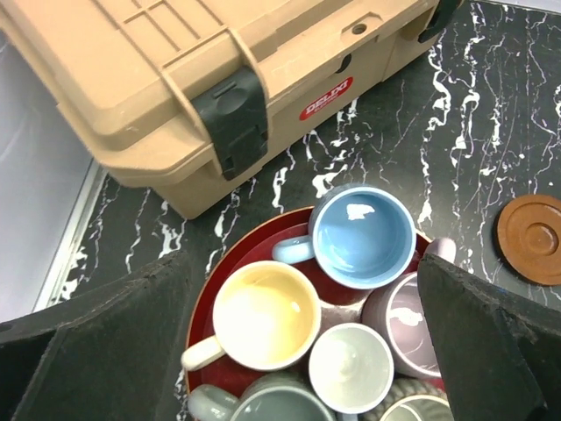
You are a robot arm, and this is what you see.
Relative to the blue mug located at (358, 241), is the small pale grey mug located at (279, 398) up or down in the image? down
With the tan toolbox located at (191, 82) as the goal, is the required motion of the small pale grey mug located at (279, 398) to the left or to the right in the image? left
Does the blue mug located at (358, 241) measure less than 0.064 m in width? no
